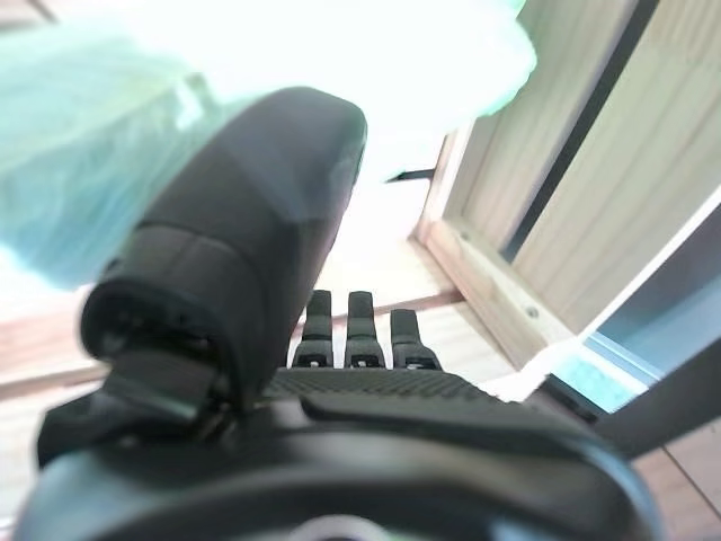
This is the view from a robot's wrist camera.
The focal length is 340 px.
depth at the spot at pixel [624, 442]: 0.214m
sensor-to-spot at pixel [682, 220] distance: 0.143m
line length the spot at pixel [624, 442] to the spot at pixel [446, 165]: 0.210m
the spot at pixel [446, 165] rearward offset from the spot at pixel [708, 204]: 0.100m
